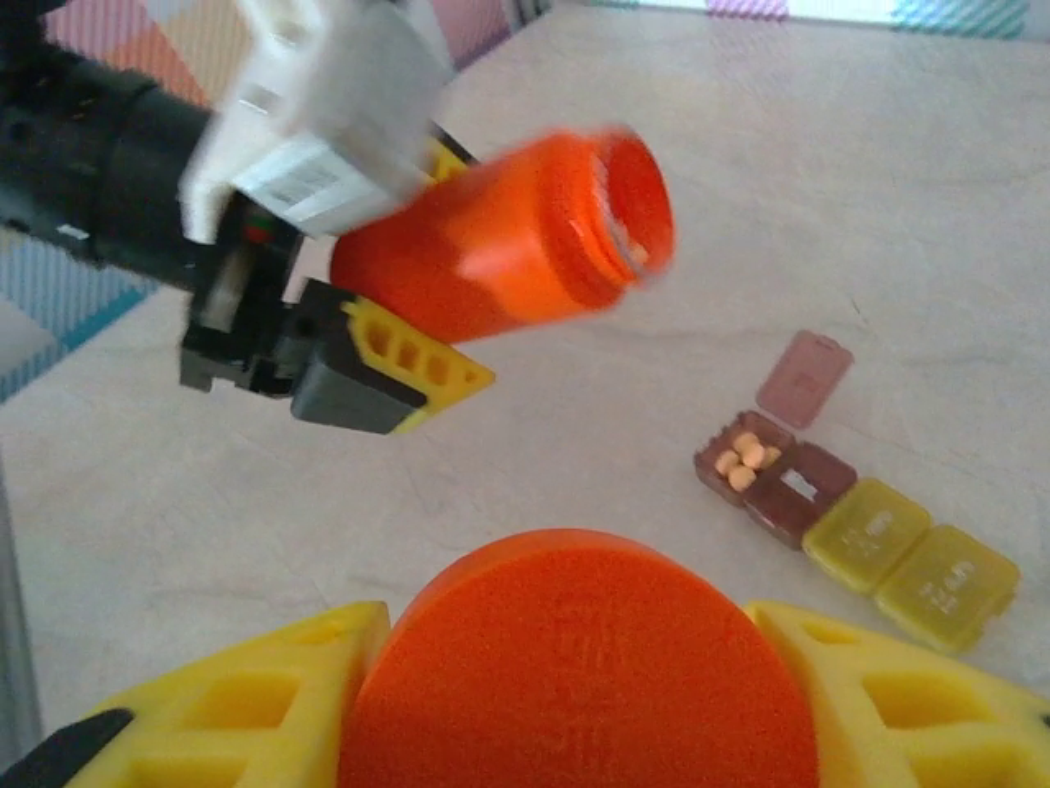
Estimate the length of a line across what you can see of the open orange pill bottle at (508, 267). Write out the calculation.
Physical size ≈ 4.7 cm
Endpoints: (479, 165), (525, 326)
Size in pixels = √((525 - 479)² + (326 - 165)²) = 167 px
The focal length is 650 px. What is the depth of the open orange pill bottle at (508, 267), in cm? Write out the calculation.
Depth = focal length × physical size / size in pixels = 650 × 4.7 / 167 = 18.3 cm
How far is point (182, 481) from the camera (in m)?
0.419
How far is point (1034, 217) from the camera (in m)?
0.330
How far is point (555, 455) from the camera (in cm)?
33.5
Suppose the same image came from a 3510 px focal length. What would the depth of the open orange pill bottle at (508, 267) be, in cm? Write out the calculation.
Depth = focal length × physical size / size in pixels = 3510 × 4.7 / 167 = 98.8 cm
